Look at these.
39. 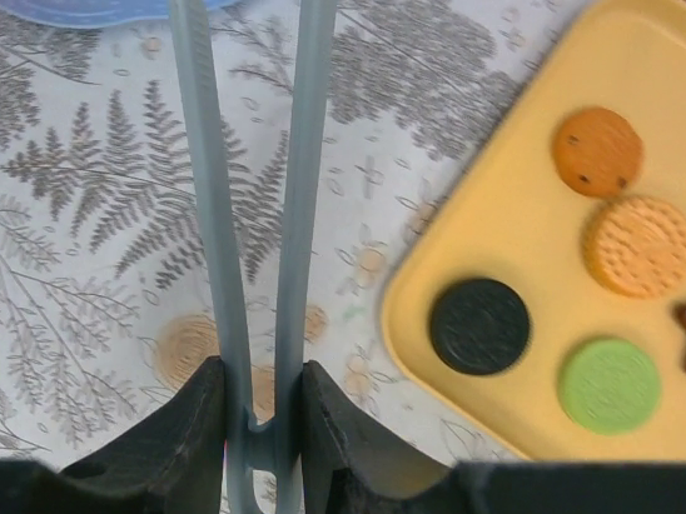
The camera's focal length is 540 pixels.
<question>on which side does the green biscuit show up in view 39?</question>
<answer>right</answer>
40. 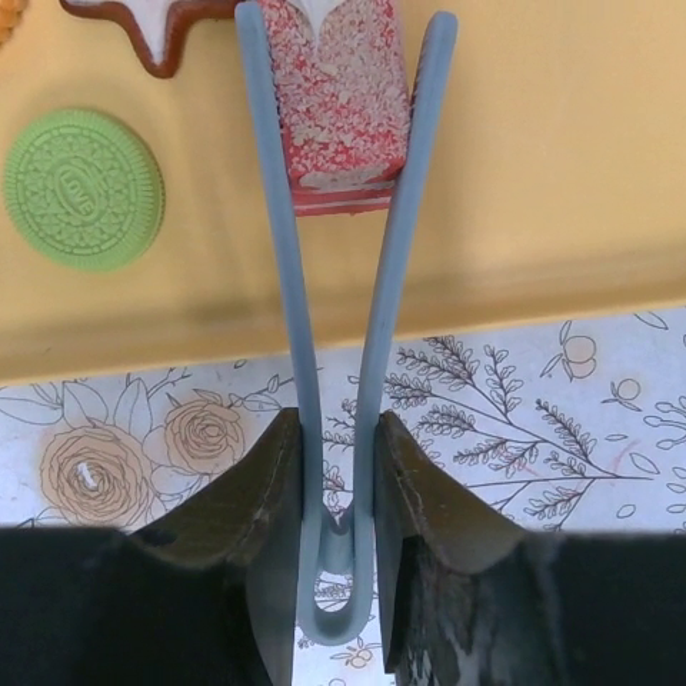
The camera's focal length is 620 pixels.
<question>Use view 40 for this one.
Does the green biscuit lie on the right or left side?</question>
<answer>left</answer>
